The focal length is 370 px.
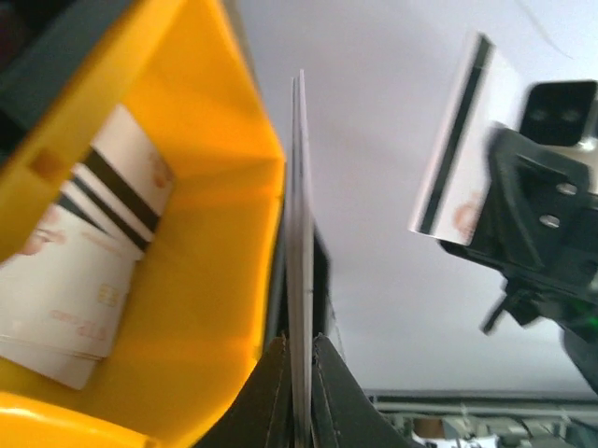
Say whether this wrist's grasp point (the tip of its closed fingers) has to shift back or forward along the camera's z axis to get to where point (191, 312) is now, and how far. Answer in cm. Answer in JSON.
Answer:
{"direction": "forward", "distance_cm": 7.9}

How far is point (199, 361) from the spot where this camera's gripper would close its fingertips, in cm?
7.9

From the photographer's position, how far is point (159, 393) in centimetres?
15.3

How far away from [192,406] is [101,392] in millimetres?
45

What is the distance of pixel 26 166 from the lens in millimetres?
69

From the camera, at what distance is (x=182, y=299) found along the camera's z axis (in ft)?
0.59

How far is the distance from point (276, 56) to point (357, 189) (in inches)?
7.98

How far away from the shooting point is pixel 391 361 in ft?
2.23

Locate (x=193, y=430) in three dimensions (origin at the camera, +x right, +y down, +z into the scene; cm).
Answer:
(-4.0, 7.9, 14.2)

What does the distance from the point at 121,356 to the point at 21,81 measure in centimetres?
13.4

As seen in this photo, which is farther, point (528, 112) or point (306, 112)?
point (306, 112)

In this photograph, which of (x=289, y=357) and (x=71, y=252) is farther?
(x=71, y=252)

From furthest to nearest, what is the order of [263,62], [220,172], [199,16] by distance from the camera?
[263,62] > [220,172] > [199,16]

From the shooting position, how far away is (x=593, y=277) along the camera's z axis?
7.37 inches

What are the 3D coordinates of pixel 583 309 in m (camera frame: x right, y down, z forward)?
(0.207, 0.059, 0.262)

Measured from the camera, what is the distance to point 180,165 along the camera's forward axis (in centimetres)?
23.2

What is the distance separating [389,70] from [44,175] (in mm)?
431

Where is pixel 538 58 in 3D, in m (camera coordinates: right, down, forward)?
(0.265, -0.187, 0.398)

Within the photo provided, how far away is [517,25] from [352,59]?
0.18m

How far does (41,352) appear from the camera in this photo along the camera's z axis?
0.14 m

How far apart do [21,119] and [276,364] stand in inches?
2.72

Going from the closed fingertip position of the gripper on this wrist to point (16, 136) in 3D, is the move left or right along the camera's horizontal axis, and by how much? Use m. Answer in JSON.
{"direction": "left", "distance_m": 0.054}

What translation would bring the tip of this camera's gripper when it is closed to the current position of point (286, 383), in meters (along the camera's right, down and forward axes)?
(-0.003, -0.004, -0.024)

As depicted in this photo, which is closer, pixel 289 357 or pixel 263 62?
pixel 289 357

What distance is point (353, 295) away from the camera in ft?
2.02

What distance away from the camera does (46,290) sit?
145 millimetres

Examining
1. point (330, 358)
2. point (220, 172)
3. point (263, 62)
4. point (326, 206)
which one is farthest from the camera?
point (326, 206)
